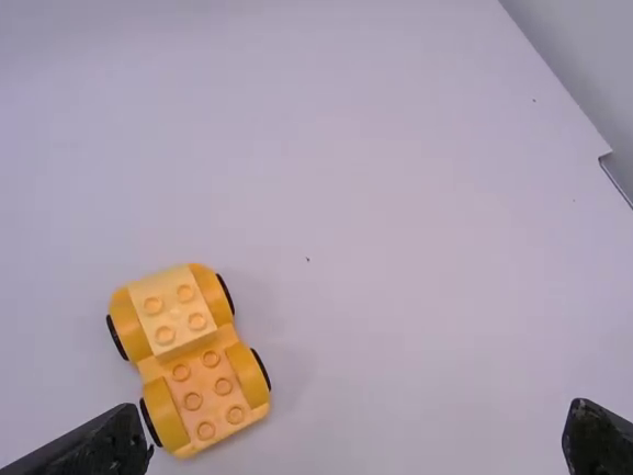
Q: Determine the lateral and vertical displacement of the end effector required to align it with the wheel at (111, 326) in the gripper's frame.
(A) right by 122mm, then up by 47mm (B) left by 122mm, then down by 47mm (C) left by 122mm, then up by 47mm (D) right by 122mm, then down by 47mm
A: (B) left by 122mm, then down by 47mm
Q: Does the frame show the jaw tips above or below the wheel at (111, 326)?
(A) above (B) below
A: (B) below
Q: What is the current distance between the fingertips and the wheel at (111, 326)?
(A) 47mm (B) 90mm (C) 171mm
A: (C) 171mm
